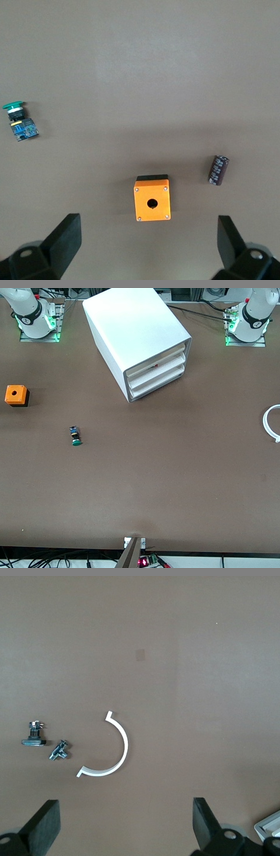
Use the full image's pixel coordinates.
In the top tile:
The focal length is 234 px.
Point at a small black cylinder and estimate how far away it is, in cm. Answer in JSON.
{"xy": [218, 171], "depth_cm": 50.9}
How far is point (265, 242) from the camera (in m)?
0.58
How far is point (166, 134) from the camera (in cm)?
51.9
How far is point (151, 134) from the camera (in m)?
0.52
